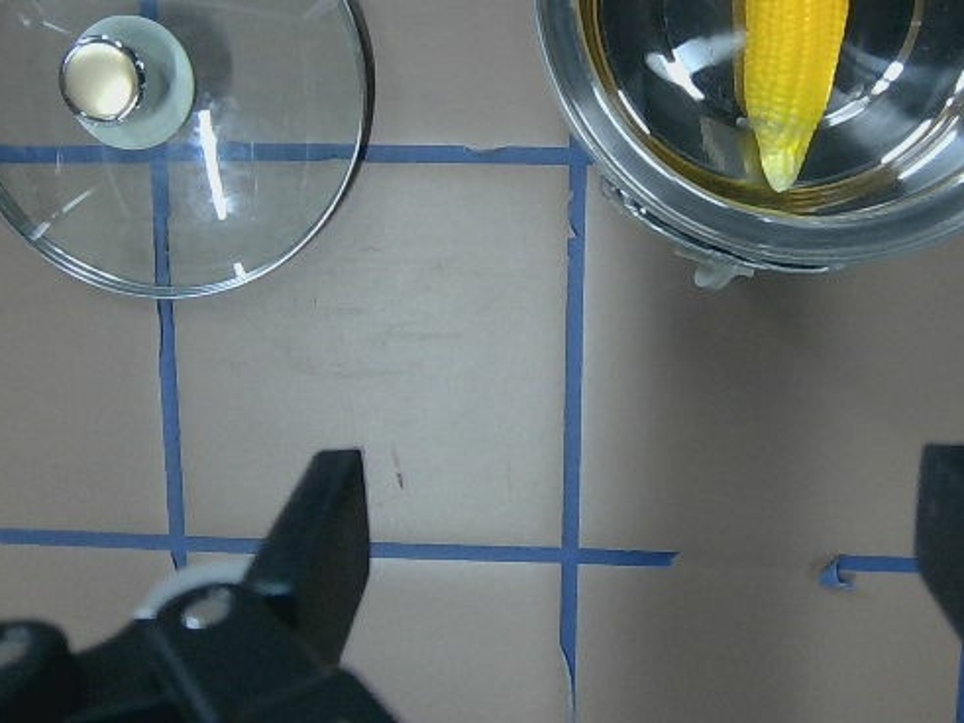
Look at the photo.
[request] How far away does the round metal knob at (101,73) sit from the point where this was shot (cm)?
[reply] 44.9
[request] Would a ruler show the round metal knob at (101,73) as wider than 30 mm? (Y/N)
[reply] Y
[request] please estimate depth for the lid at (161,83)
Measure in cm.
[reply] 46.9
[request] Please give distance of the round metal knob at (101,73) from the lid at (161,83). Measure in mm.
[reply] 29
